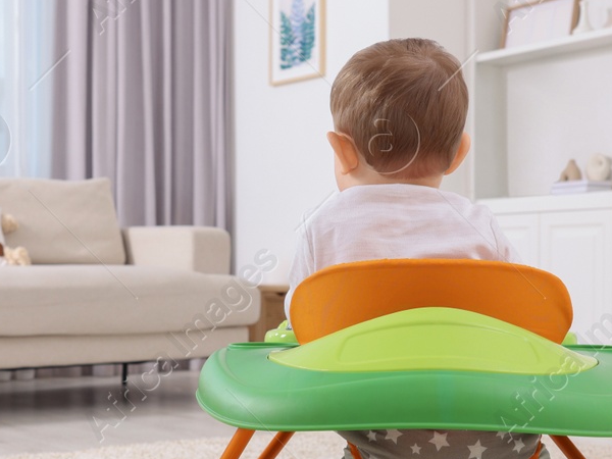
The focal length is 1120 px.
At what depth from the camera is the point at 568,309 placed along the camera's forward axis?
969 millimetres

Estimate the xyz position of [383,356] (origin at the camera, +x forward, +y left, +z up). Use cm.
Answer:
(87, -6, -10)

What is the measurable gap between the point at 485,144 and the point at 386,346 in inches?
149

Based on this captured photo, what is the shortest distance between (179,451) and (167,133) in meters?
2.56

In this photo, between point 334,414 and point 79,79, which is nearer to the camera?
point 334,414

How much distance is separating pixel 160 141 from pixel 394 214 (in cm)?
401

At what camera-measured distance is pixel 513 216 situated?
4.07 meters

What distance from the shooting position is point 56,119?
471 cm

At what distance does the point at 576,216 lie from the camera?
3.86 m

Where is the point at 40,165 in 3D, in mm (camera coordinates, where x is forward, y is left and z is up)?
(4676, 1121, 271)

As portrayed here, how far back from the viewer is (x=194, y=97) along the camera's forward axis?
16.6 ft

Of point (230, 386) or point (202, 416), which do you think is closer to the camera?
point (230, 386)

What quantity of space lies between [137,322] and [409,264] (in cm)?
253

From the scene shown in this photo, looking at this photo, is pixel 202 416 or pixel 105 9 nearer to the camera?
pixel 202 416

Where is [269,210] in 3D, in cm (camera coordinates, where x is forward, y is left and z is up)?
(498, 16, 8)

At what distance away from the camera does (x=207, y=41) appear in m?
5.10

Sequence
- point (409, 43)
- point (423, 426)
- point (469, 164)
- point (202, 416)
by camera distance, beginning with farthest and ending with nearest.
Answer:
point (469, 164)
point (202, 416)
point (409, 43)
point (423, 426)

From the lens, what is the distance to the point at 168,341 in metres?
3.50

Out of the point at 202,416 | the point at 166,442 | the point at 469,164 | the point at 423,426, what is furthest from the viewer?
the point at 469,164

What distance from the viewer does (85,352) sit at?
3.31 meters

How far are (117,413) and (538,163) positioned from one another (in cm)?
201

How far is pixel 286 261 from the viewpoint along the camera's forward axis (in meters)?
4.91

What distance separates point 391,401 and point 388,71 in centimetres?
36
